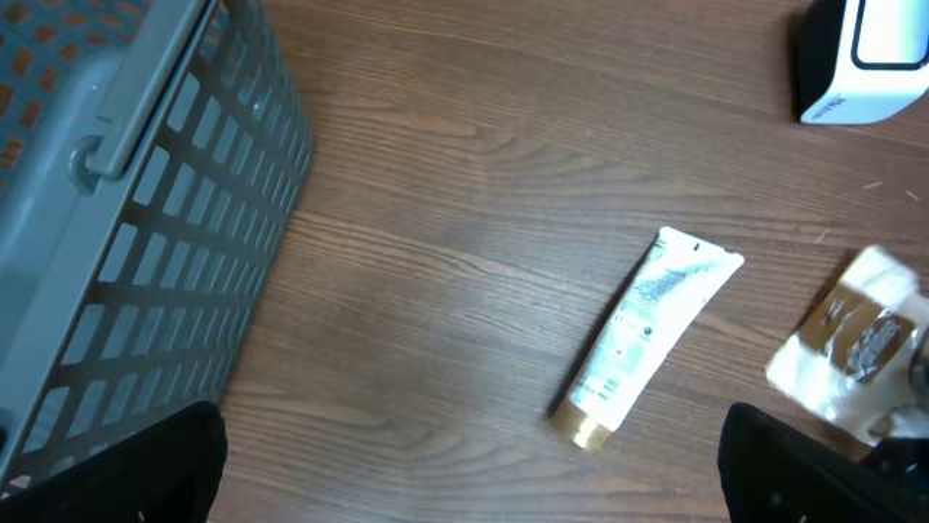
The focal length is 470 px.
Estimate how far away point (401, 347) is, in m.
0.431
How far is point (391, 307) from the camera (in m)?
0.436
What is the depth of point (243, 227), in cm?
33.4
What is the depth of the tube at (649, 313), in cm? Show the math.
Real span ≈ 21.0 cm
Endpoints: (561, 430), (704, 242)
Span in pixels = √((704 - 561)² + (430 - 242)²) = 236 px
Distance from the camera = focal length · real span / span in pixels = 470 · 21.0 / 236 = 41.8 cm
